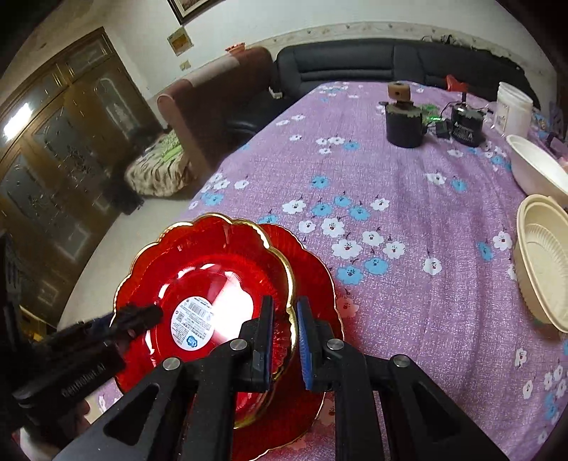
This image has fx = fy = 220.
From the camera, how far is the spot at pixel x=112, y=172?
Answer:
84.3 in.
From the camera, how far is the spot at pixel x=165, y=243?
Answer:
6.9 in.
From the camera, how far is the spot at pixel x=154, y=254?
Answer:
6.8 in.
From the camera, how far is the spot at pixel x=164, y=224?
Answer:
69.3 in.
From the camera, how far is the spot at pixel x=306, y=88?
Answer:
45.6 in.
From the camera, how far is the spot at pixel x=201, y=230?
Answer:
6.8 in.
